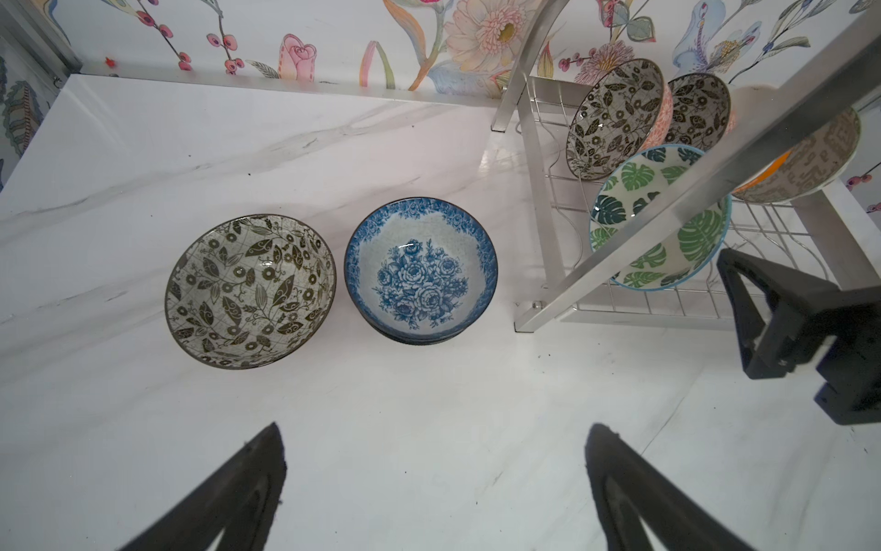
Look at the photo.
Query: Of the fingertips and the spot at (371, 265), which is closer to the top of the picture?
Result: the spot at (371, 265)
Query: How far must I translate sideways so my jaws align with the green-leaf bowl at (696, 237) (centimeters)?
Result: right 21.4 centimeters
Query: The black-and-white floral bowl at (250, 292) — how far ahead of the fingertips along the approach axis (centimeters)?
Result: about 17.0 centimeters
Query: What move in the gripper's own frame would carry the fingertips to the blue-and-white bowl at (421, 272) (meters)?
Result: left 0.013 meters; down 0.044 meters; forward 0.191 meters
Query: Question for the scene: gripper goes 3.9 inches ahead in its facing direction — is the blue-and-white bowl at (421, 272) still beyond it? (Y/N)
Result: Y
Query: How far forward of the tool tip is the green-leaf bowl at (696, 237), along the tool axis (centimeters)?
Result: about 17.5 centimeters
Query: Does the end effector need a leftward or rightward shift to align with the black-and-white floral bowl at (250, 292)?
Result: left
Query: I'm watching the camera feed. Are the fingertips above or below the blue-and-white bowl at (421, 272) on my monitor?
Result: below
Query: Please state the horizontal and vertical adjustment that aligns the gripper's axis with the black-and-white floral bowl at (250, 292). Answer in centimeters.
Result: left 16.2 centimeters; down 5.1 centimeters
